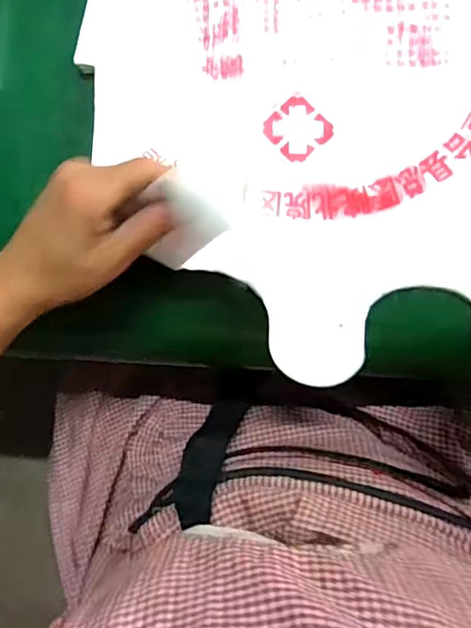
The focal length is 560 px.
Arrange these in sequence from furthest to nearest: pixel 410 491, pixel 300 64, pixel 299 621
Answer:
pixel 410 491
pixel 300 64
pixel 299 621

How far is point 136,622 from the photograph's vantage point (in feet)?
0.85

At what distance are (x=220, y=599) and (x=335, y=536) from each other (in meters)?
0.12

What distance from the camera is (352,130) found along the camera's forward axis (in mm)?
358

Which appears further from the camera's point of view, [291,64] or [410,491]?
[410,491]

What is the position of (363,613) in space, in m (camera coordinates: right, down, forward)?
(0.049, 0.119, 0.264)

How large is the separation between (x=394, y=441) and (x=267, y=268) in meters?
0.21

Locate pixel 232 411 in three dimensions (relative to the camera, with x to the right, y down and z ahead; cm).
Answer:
(-0.6, 7.3, 47.1)

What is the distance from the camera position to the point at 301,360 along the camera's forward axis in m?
0.36

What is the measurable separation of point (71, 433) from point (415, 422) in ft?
0.94

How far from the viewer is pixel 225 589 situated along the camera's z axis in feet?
0.88

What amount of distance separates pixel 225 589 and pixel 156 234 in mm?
169

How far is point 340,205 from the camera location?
1.181 feet

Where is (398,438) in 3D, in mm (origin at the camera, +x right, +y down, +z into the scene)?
(124, 93, 494)

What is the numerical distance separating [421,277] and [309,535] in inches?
6.68

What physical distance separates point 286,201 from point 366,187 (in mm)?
49

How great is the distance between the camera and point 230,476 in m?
0.41

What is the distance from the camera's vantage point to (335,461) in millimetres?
426

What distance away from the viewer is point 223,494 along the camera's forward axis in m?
0.40

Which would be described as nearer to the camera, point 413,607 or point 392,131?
point 413,607

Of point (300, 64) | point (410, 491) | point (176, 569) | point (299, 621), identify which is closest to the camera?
point (299, 621)

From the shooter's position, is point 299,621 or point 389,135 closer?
point 299,621

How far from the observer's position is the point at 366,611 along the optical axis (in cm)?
26.5
